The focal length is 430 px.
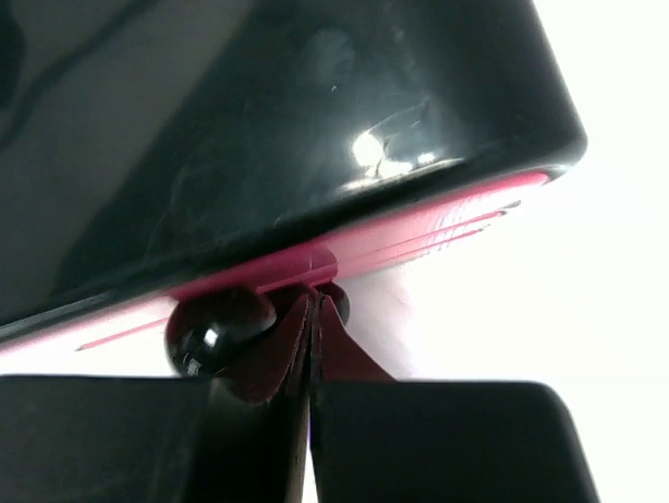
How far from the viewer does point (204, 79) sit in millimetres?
98

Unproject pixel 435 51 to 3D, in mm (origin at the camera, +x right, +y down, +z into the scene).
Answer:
(21, -42, 90)

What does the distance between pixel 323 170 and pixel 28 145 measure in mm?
74

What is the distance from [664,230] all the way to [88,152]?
275 millimetres

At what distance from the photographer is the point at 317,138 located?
0.10 metres

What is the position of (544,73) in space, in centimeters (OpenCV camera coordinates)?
(4.4, -3.8, 9.0)

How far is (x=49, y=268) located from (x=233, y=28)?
7.3cm

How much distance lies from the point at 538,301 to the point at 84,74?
0.780 ft

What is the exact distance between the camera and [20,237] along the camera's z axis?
0.344ft

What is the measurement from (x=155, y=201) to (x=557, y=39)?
0.26 meters

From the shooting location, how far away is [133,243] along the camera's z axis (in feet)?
0.33

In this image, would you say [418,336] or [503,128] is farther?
[418,336]

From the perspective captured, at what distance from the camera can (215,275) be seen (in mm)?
103

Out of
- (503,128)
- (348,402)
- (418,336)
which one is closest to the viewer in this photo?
(348,402)

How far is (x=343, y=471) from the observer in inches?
1.16

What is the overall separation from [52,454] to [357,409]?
22mm

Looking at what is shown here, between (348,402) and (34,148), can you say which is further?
(34,148)

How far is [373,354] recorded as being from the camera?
25.8cm

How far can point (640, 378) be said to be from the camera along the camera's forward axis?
9.08 inches

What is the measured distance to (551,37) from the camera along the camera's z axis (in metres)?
0.25

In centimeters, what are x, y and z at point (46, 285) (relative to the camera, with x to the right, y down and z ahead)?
(-7.1, 0.8, 10.4)

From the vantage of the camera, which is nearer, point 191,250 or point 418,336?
point 191,250

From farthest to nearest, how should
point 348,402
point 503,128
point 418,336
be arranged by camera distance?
point 418,336, point 503,128, point 348,402
